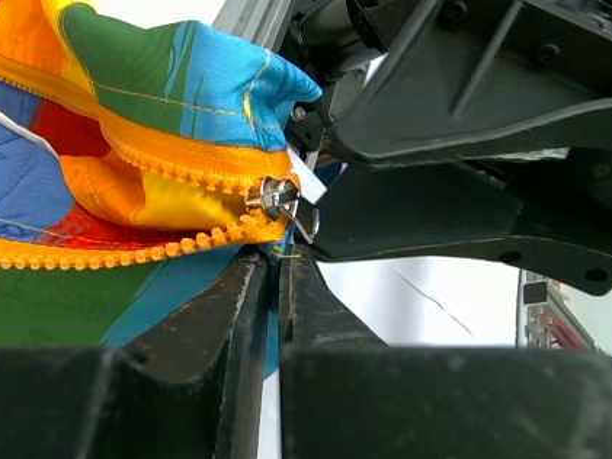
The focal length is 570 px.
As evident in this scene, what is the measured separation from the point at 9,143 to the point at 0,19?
57mm

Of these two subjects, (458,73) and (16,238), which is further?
(16,238)

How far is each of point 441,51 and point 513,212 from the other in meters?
0.063

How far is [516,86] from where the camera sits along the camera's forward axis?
5.97 inches

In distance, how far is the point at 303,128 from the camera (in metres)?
0.460

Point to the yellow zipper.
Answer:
(18,247)

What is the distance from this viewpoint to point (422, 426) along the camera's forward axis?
0.106 ft

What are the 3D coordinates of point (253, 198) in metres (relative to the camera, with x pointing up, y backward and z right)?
(0.007, -0.132, -0.012)

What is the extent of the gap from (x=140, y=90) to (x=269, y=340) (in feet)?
0.234

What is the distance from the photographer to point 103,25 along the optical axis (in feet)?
0.510

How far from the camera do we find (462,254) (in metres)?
0.182

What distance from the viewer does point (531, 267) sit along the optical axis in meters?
0.198

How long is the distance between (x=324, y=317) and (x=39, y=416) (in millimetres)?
64

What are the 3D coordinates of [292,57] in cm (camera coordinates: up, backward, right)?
(14.3, -46.6, -1.1)

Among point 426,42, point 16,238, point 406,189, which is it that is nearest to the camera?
point 426,42

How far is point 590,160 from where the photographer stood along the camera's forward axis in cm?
18.7

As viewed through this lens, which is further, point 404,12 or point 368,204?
point 404,12

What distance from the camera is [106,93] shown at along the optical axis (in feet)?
0.505
